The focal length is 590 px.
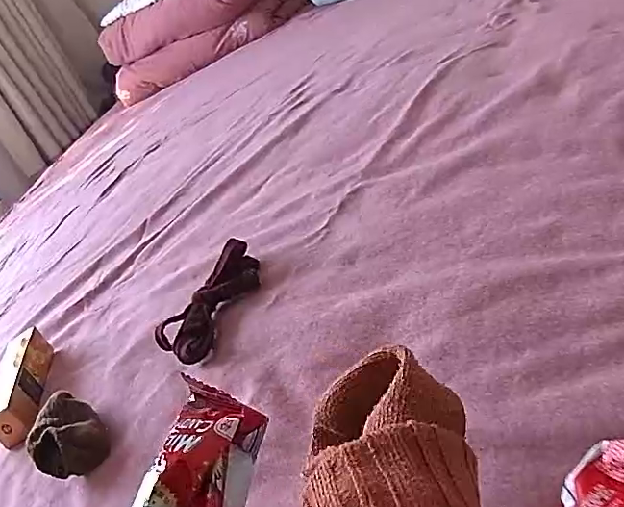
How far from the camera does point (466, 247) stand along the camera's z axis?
343mm

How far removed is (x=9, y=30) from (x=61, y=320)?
212.3 centimetres

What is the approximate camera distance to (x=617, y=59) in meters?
0.466

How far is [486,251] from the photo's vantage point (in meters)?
0.330

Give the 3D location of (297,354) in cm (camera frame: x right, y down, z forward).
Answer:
(-0.8, 5.8, 33.8)

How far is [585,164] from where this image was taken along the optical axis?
0.359 m

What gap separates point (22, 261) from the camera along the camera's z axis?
1.016 metres

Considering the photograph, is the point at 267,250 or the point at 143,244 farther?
the point at 143,244

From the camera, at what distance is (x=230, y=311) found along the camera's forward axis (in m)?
0.424

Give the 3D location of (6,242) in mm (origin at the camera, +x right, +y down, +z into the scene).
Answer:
(-744, -70, 1311)

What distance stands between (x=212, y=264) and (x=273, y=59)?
806 millimetres

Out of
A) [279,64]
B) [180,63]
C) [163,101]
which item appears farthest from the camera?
[180,63]

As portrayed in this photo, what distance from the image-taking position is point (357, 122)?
598mm

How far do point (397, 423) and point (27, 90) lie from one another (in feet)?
8.340

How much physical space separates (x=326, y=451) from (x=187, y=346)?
0.285m

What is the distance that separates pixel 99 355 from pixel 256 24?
1346 mm

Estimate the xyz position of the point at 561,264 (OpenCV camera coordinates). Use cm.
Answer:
(12.9, 0.2, 29.1)

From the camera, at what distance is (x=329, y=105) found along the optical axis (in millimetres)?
697

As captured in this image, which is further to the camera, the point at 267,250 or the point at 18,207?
the point at 18,207

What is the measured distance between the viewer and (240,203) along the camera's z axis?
1.928ft

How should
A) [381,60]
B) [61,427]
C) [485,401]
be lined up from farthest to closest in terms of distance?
[381,60]
[61,427]
[485,401]

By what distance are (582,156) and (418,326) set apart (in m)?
0.178

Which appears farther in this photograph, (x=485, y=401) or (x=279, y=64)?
(x=279, y=64)
